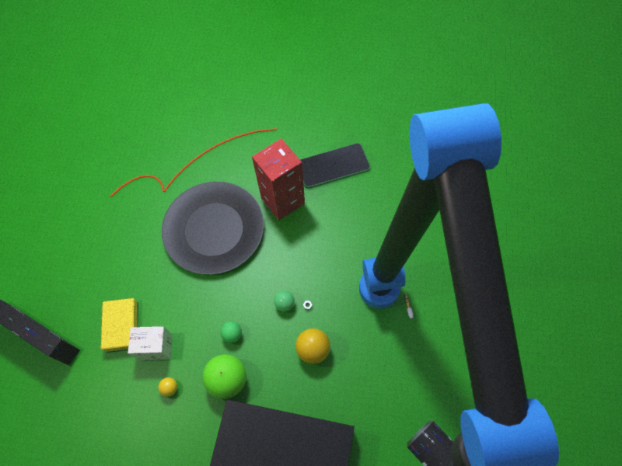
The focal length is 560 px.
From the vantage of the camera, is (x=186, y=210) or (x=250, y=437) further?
(x=186, y=210)

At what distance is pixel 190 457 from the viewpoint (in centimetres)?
105.1

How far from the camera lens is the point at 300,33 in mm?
1467

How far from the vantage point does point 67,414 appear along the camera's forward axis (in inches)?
42.85

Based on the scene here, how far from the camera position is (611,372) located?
1.096 m

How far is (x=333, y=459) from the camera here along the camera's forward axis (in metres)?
0.990

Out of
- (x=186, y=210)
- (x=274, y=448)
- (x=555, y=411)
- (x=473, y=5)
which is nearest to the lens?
(x=274, y=448)

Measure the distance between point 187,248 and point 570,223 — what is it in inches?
33.03

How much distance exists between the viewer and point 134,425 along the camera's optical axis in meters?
1.077

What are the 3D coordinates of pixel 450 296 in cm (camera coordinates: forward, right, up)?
(116.7, 29.1, -13.2)

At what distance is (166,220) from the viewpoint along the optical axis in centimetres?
123.5

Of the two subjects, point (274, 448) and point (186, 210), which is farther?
point (186, 210)

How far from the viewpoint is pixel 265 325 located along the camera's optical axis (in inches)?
45.30

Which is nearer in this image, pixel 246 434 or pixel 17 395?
pixel 246 434

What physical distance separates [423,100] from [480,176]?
2.943ft

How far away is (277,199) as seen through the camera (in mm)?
1160

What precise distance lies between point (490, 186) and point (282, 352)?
596mm

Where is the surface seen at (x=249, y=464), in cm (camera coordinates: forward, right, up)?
(99.0, -10.9, -41.0)

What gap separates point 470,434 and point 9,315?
913 mm

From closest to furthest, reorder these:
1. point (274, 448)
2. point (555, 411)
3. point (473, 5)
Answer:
point (274, 448), point (555, 411), point (473, 5)

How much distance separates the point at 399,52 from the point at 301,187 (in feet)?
1.661

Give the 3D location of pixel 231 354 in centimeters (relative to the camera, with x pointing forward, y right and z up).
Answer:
(112.8, -16.1, -24.5)

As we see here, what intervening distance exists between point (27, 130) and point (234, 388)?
83.4cm
